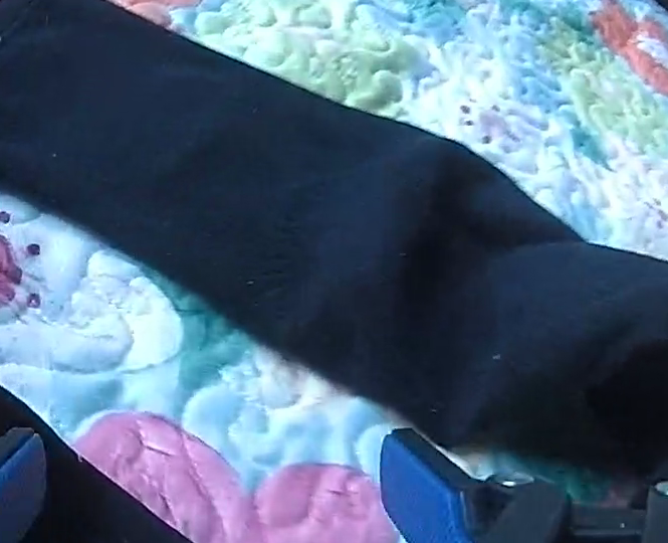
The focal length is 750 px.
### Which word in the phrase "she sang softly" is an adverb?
Softly

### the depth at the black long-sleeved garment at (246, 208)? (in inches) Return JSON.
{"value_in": 11.4}

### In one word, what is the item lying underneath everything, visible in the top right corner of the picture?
Quilt

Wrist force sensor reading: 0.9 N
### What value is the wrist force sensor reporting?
0.9 N

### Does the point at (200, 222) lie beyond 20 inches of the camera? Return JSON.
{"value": false}

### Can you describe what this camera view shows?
A long piece of black fabric, probably part of a garment, stretches across a brightly coloured quilt with pink, green, blue and white areas. More dark fabric is at the lower left. The blue and black tips of a gripper show along the bottom edge.

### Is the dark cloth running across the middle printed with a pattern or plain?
Plain, with no print

